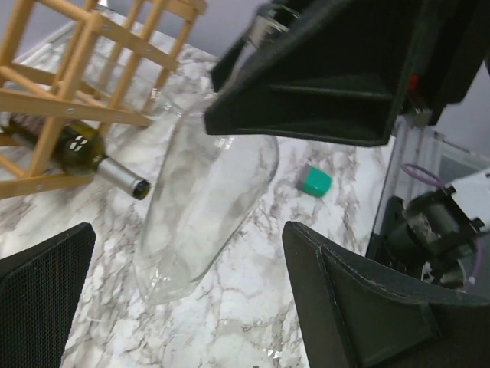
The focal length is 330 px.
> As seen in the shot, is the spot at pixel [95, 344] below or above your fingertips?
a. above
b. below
b. below
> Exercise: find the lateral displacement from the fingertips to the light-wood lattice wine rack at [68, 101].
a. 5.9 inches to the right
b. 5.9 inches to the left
b. 5.9 inches to the left
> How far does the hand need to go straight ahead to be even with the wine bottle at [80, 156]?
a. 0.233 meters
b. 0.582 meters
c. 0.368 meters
a. 0.233 meters
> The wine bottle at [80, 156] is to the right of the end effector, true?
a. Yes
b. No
b. No
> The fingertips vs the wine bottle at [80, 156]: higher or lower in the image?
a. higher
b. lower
b. lower
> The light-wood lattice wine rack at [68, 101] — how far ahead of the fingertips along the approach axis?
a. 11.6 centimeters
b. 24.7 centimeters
b. 24.7 centimeters
